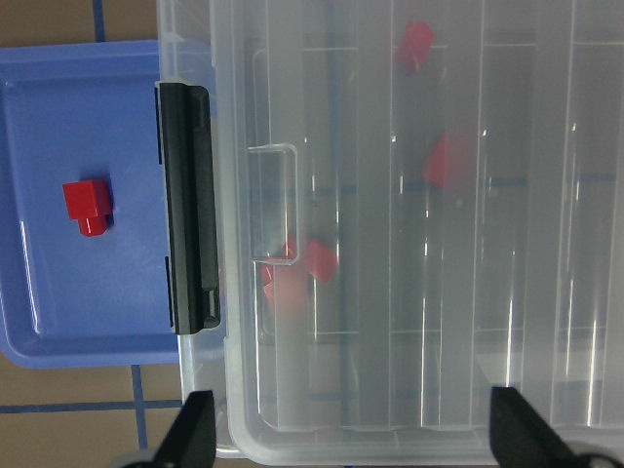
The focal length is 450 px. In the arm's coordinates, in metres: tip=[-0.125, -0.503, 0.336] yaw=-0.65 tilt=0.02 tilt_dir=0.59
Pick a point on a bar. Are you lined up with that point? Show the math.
Bar: pixel (190, 205)
Spot straight below the gripper: (326, 259)
Gap right in the picture ≈ -0.096 m
Gap up in the picture ≈ 0.067 m
Picture right, in the arm's axes = (cos(yaw), sin(yaw)) = (cos(-0.65), sin(-0.65)) = (0.796, -0.605)
Picture up, in the arm's axes = (-sin(yaw), cos(yaw)) = (0.605, 0.796)
Move = gap right × picture right + gap up × picture up = -0.096 × (0.796, -0.605) + 0.067 × (0.605, 0.796) = (-0.036, 0.111) m
New position = tip + move = (-0.125, -0.503) + (-0.036, 0.111) = (-0.161, -0.392) m
Distance to move = √((-0.036)² + 0.111²) = 0.117 m
Lined up (within 0.02 m)? 0.117 ≥ 0.02, so no
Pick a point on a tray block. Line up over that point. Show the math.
Tray block: pixel (88, 203)
Spot straight below the gripper: (326, 259)
Gap right in the picture ≈ -0.240 m
Gap up in the picture ≈ 0.068 m
Picture right, in the arm's axes = (cos(yaw), sin(yaw)) = (cos(-0.65), sin(-0.65)) = (0.796, -0.605)
Picture up, in the arm's axes = (-sin(yaw), cos(yaw)) = (0.605, 0.796)
Move = gap right × picture right + gap up × picture up = -0.240 × (0.796, -0.605) + 0.068 × (0.605, 0.796) = (-0.150, 0.199) m
New position = tip + move = (-0.125, -0.503) + (-0.150, 0.199) = (-0.275, -0.304) m
Distance to move = √((-0.150)² + 0.199²) = 0.249 m
Lined up to begin with (within 0.02 m)? 0.249 ≥ 0.02, so no
